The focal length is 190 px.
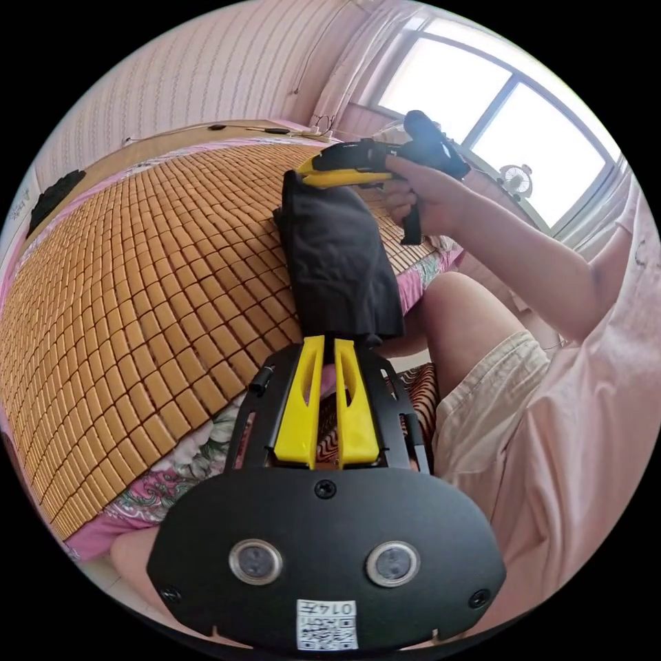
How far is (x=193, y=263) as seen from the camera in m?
0.220

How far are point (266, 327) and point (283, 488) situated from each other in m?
0.192

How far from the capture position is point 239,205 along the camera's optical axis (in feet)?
1.021

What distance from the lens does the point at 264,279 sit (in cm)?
24.6

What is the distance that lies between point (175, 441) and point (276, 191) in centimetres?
50.7

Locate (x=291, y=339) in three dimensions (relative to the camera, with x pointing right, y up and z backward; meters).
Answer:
(-0.048, -0.003, -0.220)

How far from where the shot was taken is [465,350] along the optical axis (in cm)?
24.8

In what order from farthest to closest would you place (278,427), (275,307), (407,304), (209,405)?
1. (407,304)
2. (275,307)
3. (209,405)
4. (278,427)

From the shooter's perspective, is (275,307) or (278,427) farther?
(275,307)

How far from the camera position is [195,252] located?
0.229m

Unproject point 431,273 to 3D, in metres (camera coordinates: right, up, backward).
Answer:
(0.246, 0.159, -0.434)

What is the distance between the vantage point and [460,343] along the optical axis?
26.2 centimetres

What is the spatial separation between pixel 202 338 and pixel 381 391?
19.6cm

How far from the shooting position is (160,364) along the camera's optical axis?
0.513 ft

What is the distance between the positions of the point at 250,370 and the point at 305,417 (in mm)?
139

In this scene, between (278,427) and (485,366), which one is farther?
(485,366)

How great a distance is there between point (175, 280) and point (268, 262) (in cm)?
13.5

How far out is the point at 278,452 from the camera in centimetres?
6.0

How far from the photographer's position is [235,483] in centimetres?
4.4

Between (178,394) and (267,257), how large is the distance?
0.714 feet

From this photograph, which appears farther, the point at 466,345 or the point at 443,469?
the point at 466,345

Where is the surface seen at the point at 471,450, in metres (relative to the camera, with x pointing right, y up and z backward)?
(0.148, -0.120, -0.153)

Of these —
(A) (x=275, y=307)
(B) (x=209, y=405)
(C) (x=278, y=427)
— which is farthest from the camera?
(A) (x=275, y=307)
